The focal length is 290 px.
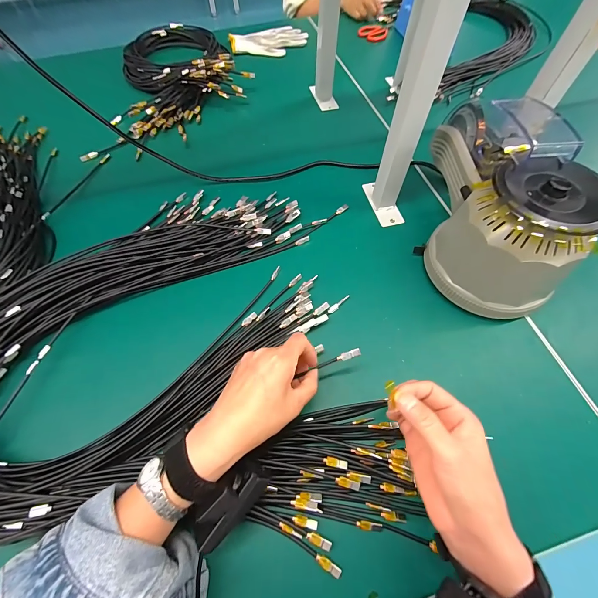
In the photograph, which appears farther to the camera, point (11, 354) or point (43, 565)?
point (11, 354)

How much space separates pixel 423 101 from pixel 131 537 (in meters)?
0.499

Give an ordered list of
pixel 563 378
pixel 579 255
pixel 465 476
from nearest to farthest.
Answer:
pixel 465 476, pixel 579 255, pixel 563 378

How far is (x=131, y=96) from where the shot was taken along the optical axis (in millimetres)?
697

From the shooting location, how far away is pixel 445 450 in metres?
0.213

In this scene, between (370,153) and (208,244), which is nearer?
(208,244)

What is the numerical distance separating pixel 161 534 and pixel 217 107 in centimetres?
72.5

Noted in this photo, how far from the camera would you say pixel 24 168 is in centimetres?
55.4

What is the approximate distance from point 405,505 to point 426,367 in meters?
0.148

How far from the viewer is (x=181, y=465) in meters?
0.231

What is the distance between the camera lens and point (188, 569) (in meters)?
0.239

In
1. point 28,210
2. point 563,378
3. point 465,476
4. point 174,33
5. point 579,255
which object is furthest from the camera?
point 174,33

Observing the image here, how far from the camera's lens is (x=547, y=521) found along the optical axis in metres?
0.286

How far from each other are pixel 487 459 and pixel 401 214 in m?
0.363

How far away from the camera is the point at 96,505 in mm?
231

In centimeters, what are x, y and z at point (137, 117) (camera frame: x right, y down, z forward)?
(-34.1, -38.4, 61.4)

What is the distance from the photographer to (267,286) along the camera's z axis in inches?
16.41

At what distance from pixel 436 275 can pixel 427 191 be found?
190 millimetres

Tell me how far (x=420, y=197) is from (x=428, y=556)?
0.479 m

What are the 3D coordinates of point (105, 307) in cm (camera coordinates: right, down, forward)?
(-26.6, 1.1, 40.1)

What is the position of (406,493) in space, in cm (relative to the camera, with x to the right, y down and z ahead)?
(10.7, 19.3, 28.9)

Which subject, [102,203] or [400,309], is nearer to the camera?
[400,309]

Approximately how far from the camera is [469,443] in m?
0.225
